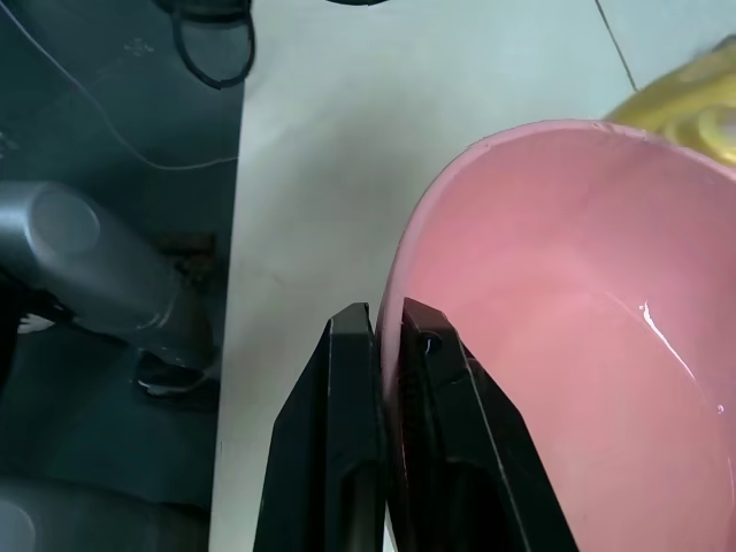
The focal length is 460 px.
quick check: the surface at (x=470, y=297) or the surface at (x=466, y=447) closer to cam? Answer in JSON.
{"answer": "surface at (x=466, y=447)"}

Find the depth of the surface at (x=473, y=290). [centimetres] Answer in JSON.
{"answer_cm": 13.5}

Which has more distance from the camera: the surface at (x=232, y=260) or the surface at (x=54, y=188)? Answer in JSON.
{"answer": "surface at (x=54, y=188)"}

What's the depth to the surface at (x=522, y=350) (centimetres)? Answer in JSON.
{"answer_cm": 13.8}

